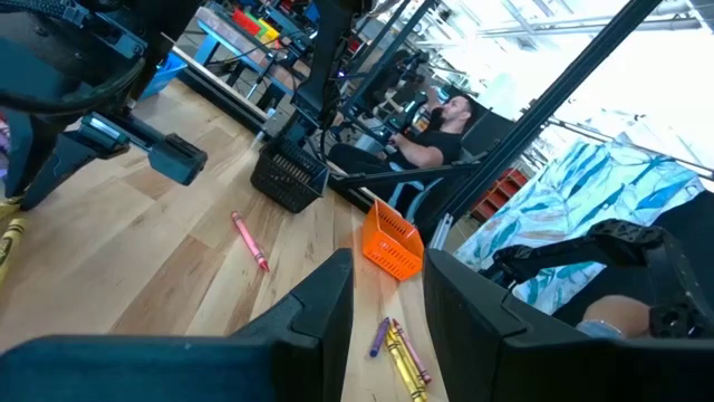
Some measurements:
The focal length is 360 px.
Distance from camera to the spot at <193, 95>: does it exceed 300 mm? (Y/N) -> Y
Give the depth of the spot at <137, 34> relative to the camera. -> around 235 mm
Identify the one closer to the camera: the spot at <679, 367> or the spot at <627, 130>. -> the spot at <679, 367>
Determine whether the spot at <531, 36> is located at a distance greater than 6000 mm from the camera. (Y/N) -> N
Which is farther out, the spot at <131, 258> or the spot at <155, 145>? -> the spot at <131, 258>
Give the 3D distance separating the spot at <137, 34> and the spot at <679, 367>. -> around 296 mm
